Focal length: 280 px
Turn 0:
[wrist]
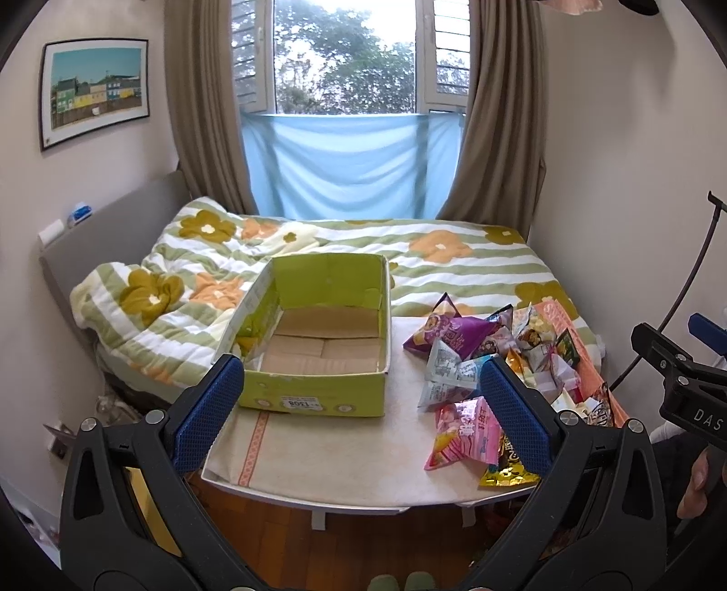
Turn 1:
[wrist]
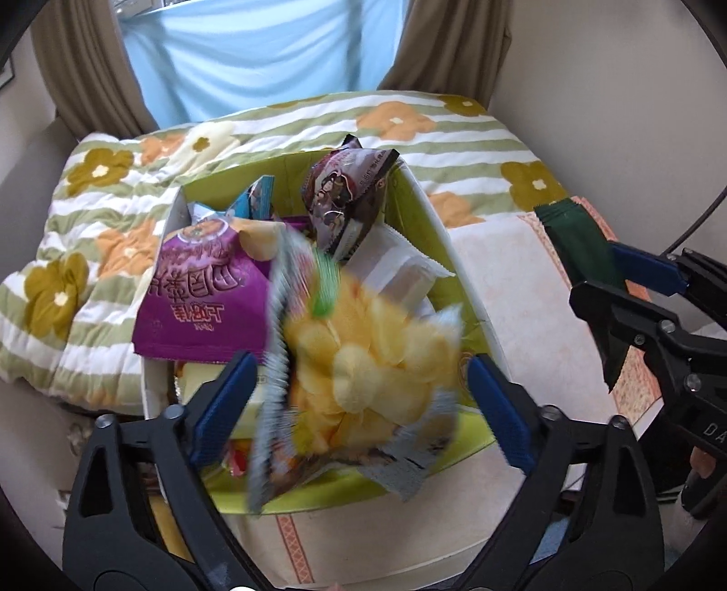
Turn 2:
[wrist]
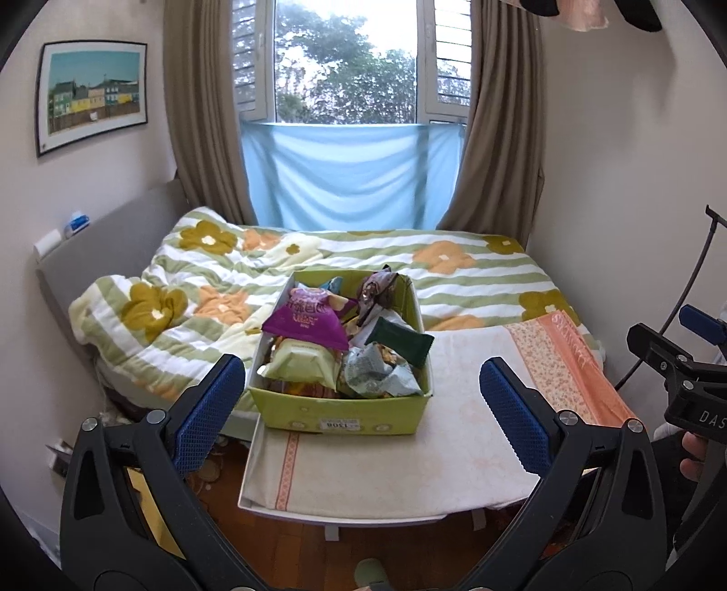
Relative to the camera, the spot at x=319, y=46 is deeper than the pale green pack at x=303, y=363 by 72.9 centimetres.
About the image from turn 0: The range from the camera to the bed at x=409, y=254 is 106.0 centimetres.
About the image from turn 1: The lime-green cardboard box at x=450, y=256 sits 18.8 centimetres from the camera.
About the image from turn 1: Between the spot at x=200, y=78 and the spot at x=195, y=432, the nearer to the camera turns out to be the spot at x=195, y=432.
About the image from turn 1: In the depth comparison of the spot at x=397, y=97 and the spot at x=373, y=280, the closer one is the spot at x=373, y=280.
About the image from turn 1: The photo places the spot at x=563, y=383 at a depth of 24.2 centimetres.
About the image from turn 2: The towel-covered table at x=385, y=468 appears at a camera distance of 30.9 centimetres.
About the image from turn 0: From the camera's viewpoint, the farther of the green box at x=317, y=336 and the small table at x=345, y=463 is the green box.
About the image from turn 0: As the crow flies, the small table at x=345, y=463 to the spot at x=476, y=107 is 144.6 centimetres.
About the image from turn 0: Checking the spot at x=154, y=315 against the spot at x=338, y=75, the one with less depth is the spot at x=154, y=315.
